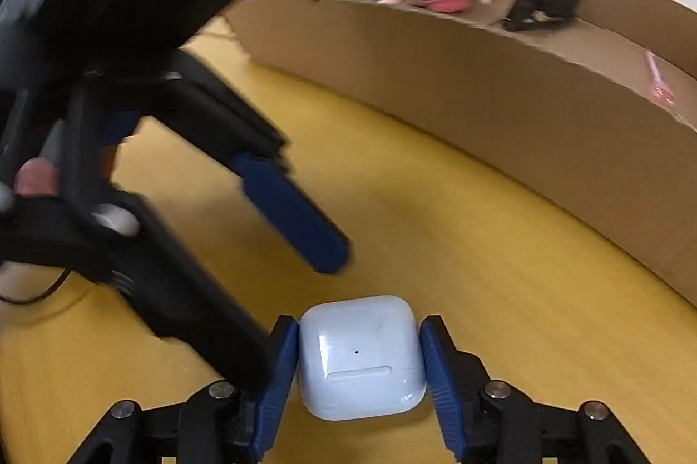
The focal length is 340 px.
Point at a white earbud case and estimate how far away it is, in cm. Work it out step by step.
Location: (361, 358)
Edge pixels: (298, 368), (421, 349)
Size in the image = √((421 − 298)² + (368 − 349)²) = 124 px
True size ≈ 4.1 cm
Depth = focal length × true size ÷ size in the image = 340 × 4.1 ÷ 124 = 11.2 cm
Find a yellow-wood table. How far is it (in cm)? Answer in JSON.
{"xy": [523, 377], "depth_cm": 11.0}
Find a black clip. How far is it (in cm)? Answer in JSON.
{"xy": [539, 5], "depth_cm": 25.9}
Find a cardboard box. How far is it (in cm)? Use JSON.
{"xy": [523, 116], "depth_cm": 13.0}
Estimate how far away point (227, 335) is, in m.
0.067
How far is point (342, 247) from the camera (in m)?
0.141
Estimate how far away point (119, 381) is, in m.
0.125
